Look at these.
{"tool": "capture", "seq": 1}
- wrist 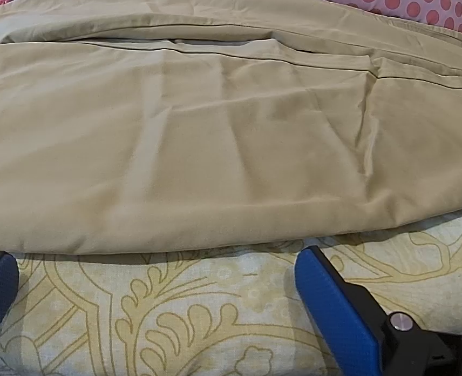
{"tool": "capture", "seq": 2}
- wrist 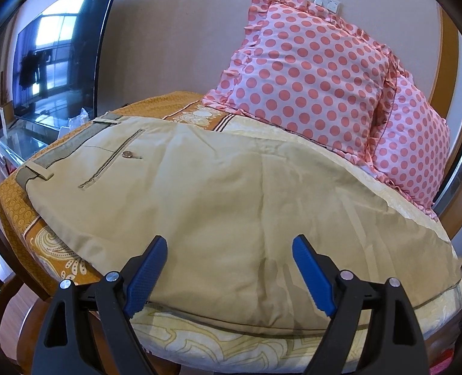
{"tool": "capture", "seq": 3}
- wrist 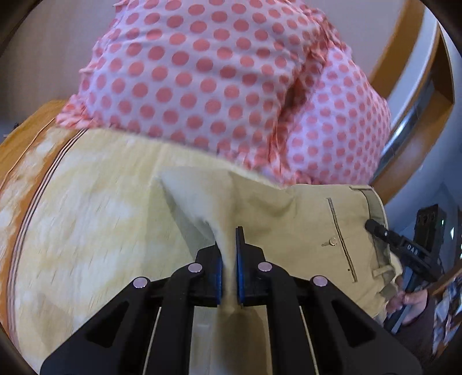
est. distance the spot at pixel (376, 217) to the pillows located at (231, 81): 35.0 centimeters
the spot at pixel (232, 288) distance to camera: 9.1 centimeters
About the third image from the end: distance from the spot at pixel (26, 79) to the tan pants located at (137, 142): 11.6 centimeters
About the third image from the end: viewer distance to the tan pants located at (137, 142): 16.0 centimeters
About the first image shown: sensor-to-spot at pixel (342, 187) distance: 15.7 centimeters
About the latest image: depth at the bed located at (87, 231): 14.3 centimeters
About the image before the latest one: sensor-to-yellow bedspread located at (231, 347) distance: 8.0 centimeters
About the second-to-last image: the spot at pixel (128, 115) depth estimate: 29.8 centimeters
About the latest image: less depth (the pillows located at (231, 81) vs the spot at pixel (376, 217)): the spot at pixel (376, 217)
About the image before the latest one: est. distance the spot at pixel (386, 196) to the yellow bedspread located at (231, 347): 47.1 centimeters
